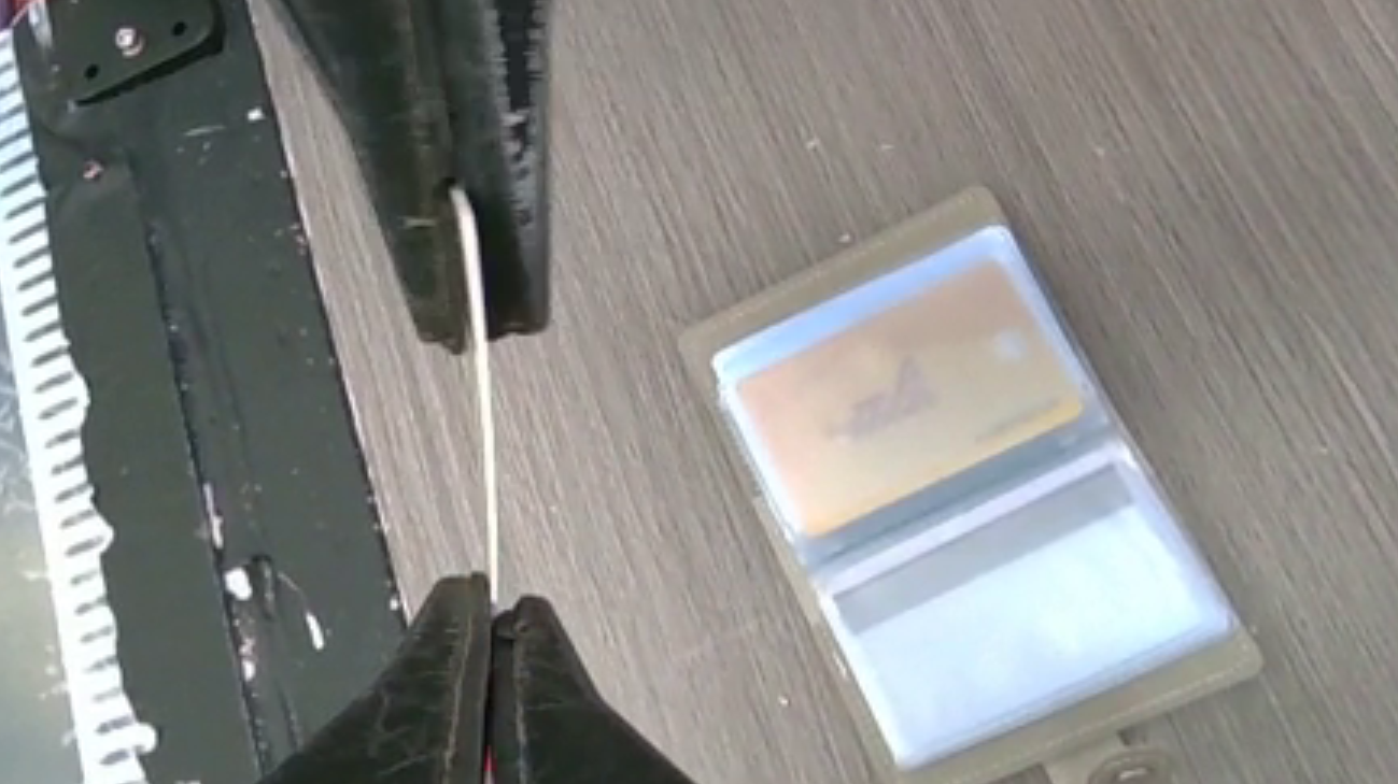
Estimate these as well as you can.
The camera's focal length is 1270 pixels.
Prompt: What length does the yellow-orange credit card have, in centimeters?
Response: 8.8

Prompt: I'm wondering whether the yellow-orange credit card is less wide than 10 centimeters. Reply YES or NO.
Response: YES

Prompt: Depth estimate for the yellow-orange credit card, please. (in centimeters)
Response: 36.9

